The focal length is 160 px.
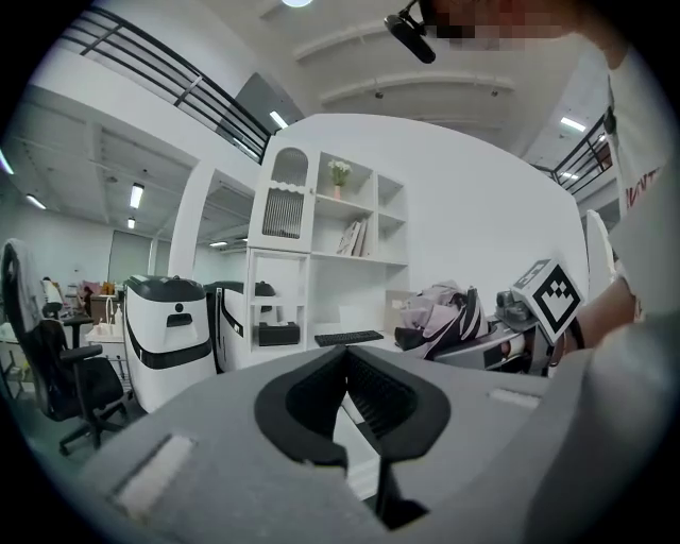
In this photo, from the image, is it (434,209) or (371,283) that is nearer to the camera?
(434,209)

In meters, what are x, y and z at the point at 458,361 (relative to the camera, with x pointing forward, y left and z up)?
(0.147, -0.135, -0.109)

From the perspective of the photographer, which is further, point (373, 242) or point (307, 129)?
point (307, 129)

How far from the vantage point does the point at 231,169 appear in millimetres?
1618

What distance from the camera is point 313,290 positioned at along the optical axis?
111.1cm

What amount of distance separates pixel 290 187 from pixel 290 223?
0.20 metres

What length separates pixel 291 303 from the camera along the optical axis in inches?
29.30

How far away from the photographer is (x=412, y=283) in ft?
3.40

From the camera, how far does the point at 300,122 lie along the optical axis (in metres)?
2.09

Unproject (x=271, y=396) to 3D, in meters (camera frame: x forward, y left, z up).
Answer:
(0.046, 0.026, -0.047)

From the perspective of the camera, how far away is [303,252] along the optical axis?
0.77 metres

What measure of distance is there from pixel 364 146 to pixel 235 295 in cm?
197.6

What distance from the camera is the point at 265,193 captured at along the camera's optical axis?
2.272ft

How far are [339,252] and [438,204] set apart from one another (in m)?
0.79

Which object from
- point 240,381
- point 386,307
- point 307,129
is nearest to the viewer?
point 240,381

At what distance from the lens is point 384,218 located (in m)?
1.07

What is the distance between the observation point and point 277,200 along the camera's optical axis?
0.72 metres

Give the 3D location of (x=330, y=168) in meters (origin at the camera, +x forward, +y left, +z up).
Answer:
(0.903, 0.072, 0.630)

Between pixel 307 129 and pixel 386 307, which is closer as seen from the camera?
pixel 386 307

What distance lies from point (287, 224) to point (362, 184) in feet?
2.32

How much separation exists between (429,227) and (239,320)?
164.5cm

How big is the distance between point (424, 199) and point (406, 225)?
0.25 meters

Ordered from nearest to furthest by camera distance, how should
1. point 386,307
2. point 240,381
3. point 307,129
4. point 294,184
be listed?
point 240,381 < point 294,184 < point 386,307 < point 307,129
